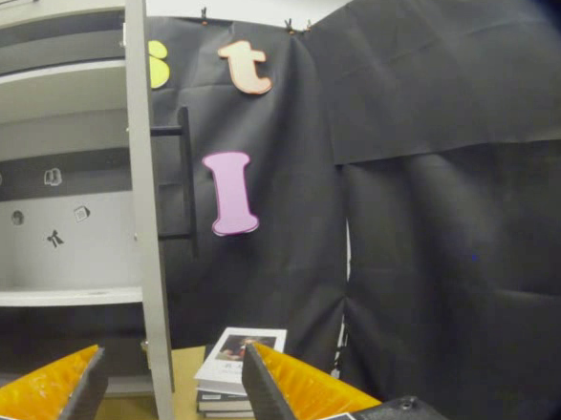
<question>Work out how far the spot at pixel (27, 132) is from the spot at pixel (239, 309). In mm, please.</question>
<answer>Around 967 millimetres</answer>
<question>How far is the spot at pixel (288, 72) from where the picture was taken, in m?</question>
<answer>Around 1.160 metres</answer>
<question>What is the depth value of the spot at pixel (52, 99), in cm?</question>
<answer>Around 46.2 centimetres</answer>
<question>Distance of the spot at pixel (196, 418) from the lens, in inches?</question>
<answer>Around 21.6 inches</answer>
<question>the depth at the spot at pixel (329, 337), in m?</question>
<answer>Around 1.283 metres</answer>
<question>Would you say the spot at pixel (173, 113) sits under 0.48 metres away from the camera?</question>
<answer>No</answer>
